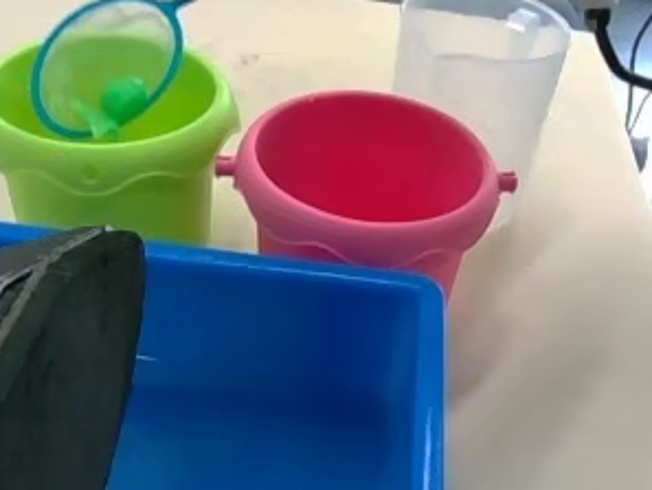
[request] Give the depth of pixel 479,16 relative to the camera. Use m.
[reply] That's 0.476 metres.
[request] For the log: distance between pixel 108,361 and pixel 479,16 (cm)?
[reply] The distance is about 42.6 centimetres.
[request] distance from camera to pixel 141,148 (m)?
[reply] The camera is 0.362 metres from pixel 141,148.
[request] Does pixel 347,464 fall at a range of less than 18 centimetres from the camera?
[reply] no
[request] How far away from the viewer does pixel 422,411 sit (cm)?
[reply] I'd say 27.9 centimetres.
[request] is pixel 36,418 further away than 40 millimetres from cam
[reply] yes
